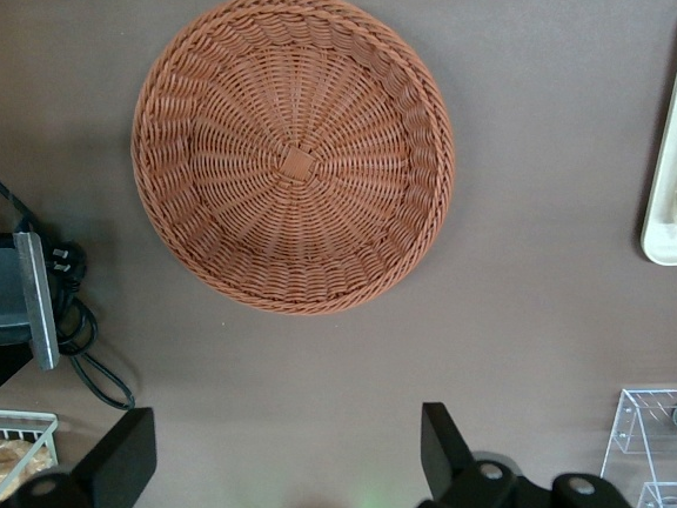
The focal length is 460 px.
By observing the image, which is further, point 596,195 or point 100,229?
point 100,229

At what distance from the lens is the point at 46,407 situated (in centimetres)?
60.9

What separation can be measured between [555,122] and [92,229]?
19.62 inches

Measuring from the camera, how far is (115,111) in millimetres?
458

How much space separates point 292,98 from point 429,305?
0.269 m

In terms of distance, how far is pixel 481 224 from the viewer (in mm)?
480

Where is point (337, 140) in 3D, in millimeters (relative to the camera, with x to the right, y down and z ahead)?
(0, -110, 443)

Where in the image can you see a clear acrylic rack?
(670,447)

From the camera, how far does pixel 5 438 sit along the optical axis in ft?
1.964

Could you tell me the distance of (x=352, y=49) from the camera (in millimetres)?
399

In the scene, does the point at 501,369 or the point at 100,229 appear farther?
the point at 501,369

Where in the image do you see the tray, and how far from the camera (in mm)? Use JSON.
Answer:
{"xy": [667, 238], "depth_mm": 469}

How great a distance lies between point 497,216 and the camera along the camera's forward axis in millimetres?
476

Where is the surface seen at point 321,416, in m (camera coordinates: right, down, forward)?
(-0.022, 0.211, 0.591)

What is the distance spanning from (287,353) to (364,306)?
114 mm

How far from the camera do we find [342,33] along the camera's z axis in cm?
38.0

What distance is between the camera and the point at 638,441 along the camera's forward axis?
0.579 metres

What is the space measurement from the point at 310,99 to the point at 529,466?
1.795 feet
